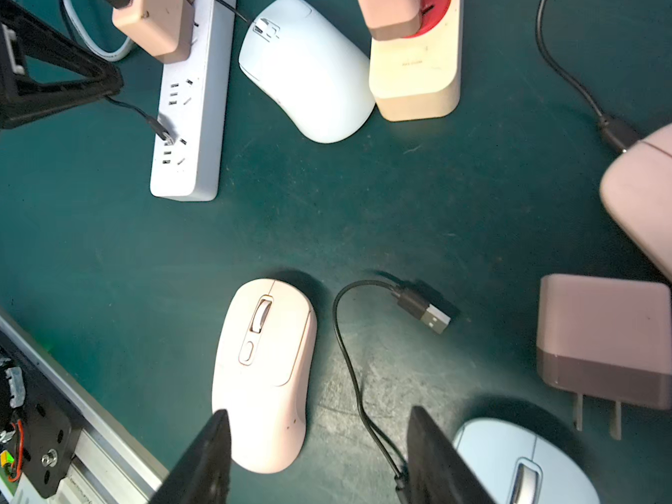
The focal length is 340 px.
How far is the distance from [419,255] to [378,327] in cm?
4.6

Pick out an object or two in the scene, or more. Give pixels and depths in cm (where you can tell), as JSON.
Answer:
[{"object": "pale blue mouse", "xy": [522, 485], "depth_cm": 14.8}, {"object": "loose cord", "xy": [351, 370]}, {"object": "thin lead", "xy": [231, 8], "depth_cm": 25.7}, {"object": "black cable", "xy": [158, 127]}, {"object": "pink charger", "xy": [153, 22], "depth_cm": 21.6}, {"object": "pink mouse", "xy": [262, 370], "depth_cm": 18.9}]

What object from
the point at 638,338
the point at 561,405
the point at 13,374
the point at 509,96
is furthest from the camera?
the point at 13,374

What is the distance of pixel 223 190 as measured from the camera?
0.833 ft

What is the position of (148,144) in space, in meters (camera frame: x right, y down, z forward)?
(-0.168, -0.090, 0.287)

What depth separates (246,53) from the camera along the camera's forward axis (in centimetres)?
22.6

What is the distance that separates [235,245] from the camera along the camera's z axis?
0.244m

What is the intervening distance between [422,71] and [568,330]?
0.447 ft

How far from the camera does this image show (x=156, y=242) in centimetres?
27.0

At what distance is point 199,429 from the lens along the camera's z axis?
0.778 feet

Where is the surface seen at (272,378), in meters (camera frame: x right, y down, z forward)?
(-0.036, 0.066, 0.188)

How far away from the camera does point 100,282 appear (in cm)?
28.7

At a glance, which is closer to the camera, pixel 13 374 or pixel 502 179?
pixel 502 179

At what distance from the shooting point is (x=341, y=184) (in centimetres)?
22.2

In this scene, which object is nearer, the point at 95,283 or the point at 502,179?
the point at 502,179

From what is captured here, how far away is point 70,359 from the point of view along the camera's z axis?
0.290 metres

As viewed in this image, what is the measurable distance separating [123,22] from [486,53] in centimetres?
23.0

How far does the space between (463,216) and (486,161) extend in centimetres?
3.1
